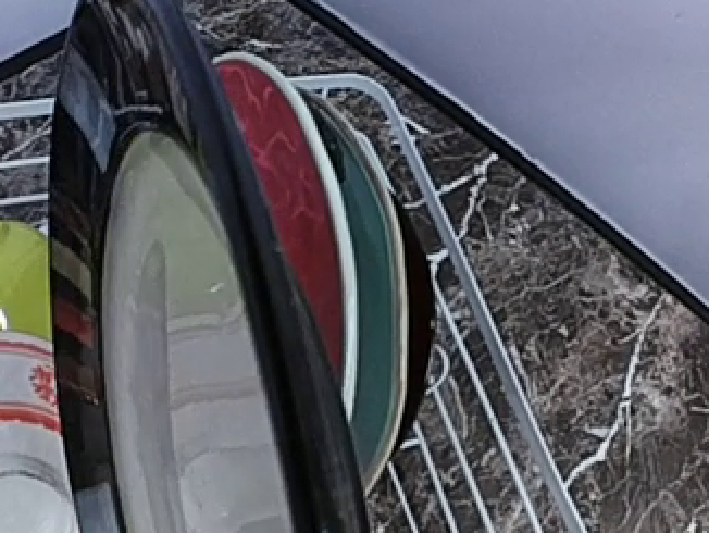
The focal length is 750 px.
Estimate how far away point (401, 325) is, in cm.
25.1
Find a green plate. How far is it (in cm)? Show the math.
Location: (372, 218)
Edge pixels: (349, 124), (393, 451)
Size in the image = √((393 − 349)² + (451 − 124)²) = 330 px
Real size ≈ 11.8 cm
Depth = focal length × real size / size in the image = 750 × 11.8 / 330 = 26.8 cm
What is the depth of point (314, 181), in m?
0.24
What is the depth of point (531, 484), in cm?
42.6
